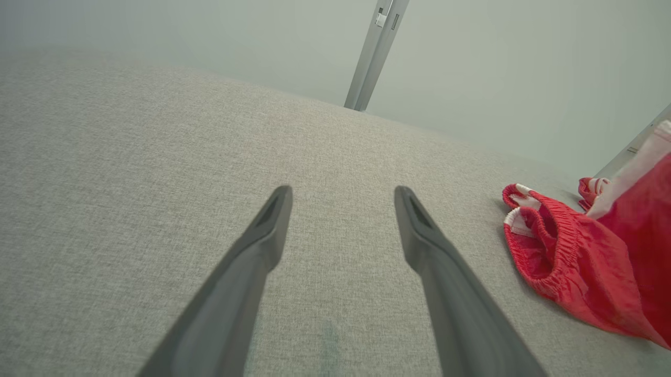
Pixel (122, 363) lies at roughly 0.119 m from the camera.
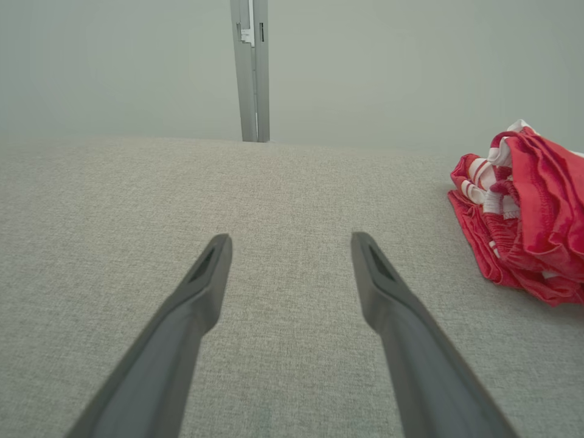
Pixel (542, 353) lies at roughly 0.189 m from the camera.
